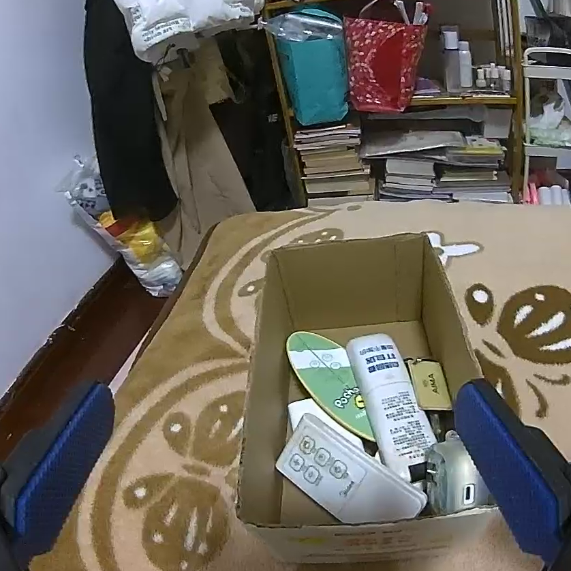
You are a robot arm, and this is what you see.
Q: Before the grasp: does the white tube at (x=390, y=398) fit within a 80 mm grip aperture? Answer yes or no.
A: yes
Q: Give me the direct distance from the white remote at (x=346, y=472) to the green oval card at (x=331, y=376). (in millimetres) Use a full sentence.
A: Taking depth into account, the white remote at (x=346, y=472) and the green oval card at (x=331, y=376) are 99 mm apart.
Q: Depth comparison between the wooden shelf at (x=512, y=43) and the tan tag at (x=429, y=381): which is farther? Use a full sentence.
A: Ranking the wooden shelf at (x=512, y=43) and the tan tag at (x=429, y=381) by depth, the farther comes out as the wooden shelf.
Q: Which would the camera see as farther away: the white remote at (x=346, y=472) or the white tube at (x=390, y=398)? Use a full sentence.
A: Comparing the white remote at (x=346, y=472) with the white tube at (x=390, y=398), the object at greater depth is the white tube.
